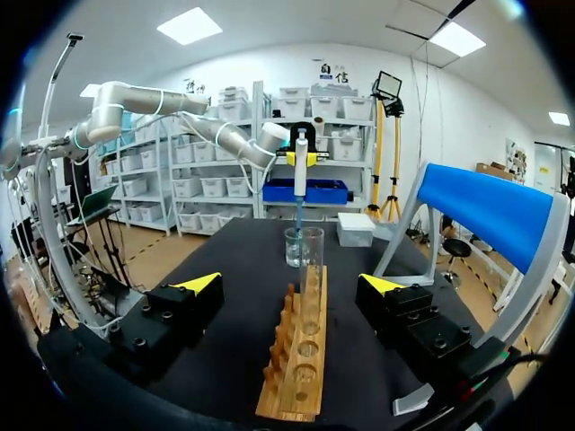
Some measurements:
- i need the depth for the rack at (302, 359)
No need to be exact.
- Roughly 14 cm
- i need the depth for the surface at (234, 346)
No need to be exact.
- Roughly 23 cm
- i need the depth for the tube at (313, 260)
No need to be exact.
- Roughly 15 cm
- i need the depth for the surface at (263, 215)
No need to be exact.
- Roughly 203 cm
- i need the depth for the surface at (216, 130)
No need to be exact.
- Roughly 64 cm
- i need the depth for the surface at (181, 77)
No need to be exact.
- Roughly 210 cm
